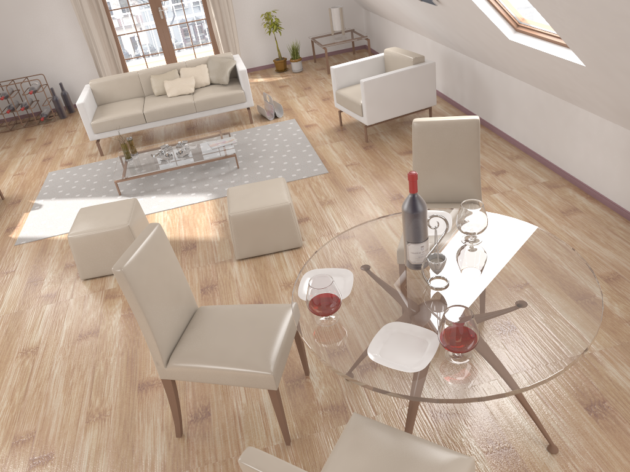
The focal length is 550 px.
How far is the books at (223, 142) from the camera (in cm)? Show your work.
Edges: (209, 146), (235, 139)
True span ≈ 27.9 cm
Span in pixels = √((235 − 209)² + (146 − 139)²) = 27 px
Distance from the camera = focal length × true span / span in pixels = 550 × 27.9 / 27 = 568.3 cm
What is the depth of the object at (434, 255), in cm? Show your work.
Edges: (435, 214), (435, 290)
True span ≈ 29.5 cm
Span in pixels = 290 − 214 = 76 px
Distance from the camera = focal length × true span / span in pixels = 550 × 29.5 / 76 = 213.5 cm
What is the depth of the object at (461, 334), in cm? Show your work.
Edges: (458, 304), (458, 364)
True span ≈ 19.8 cm
Span in pixels = 364 − 304 = 60 px
Distance from the camera = focal length × true span / span in pixels = 550 × 19.8 / 60 = 181.5 cm
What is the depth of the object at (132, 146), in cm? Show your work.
Edges: (128, 136), (135, 156)
True span ≈ 20.7 cm
Span in pixels = √((135 − 128)² + (156 − 136)²) = 21 px
Distance from the camera = focal length × true span / span in pixels = 550 × 20.7 / 21 = 542.1 cm
